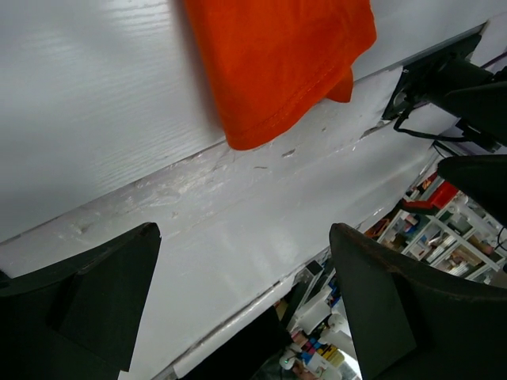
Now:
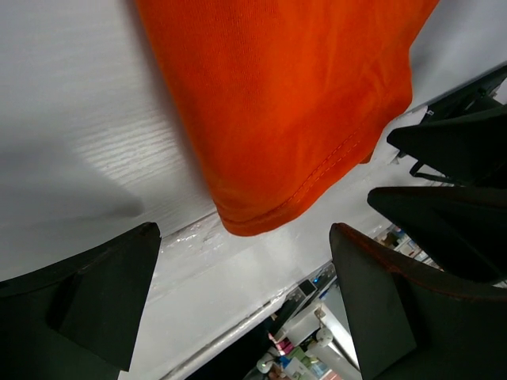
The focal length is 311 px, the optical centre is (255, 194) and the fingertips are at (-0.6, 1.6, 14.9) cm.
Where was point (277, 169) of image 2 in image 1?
[268, 84]
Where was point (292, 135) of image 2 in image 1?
[278, 56]
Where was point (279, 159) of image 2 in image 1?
[269, 75]
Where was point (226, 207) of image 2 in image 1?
[229, 117]
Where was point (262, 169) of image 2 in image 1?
[256, 80]
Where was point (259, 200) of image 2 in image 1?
[256, 108]
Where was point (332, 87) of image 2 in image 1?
[305, 20]
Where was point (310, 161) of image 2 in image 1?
[294, 80]
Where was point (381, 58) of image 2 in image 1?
[344, 0]
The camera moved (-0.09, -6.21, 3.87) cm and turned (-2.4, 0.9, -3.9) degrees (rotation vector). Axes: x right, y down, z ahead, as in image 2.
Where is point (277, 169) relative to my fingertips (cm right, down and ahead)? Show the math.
Match in image 1: (268, 84)
Lens distortion: small
Corrected for the turn = (268, 84) rotated by (2.4, -0.9, 3.9) degrees = (271, 70)
Disparity in y = 70 - 169 = -99 px
Pixels from centre = 70 - 194 = -124 px
Depth = (focal length · move down - pixels from centre · move ahead) / disparity = (311 · (-6.21) - (-124) · 3.87) / (-99) = (-1931.31 - (-479.88)) / (-99) = -1451.43 / (-99) = 14.7 cm
Right of the camera = (x - centre x) · depth / focal length = (277 - 255) · 14.7 / 311 = 1.0 cm
Down from the camera = (y - centre y) · depth / focal length = (169 - 194) · 14.7 / 311 = -1.2 cm
From the fingertips = (right, down, depth) - fingertips = (1.0, -1.2, 14.7) - (-0.6, 1.6, 14.9) = (1.6, -2.8, -0.2) cm
Would the fingertips close on that exact spot? no
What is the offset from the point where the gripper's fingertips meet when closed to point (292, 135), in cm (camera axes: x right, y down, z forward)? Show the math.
Match in image 1: (278, 56)
Lens distortion: small
Corrected for the turn = (278, 56) rotated by (2.4, -0.9, 3.9) degrees = (283, 42)
Disparity in y = 42 - 135 = -93 px
Pixels from centre = 42 - 194 = -152 px
Depth = (focal length · move down - pixels from centre · move ahead) / disparity = (311 · (-6.21) - (-152) · 3.87) / (-93) = (-1931.31 - (-588.24)) / (-93) = -1343.07 / (-93) = 14.4 cm
Right of the camera = (x - centre x) · depth / focal length = (292 - 255) · 14.4 / 311 = 1.7 cm
Down from the camera = (y - centre y) · depth / focal length = (135 - 194) · 14.4 / 311 = -2.7 cm
From the fingertips = (right, down, depth) - fingertips = (1.7, -2.7, 14.4) - (-0.6, 1.6, 14.9) = (2.3, -4.3, -0.5) cm
Would the fingertips close on that exact spot? no
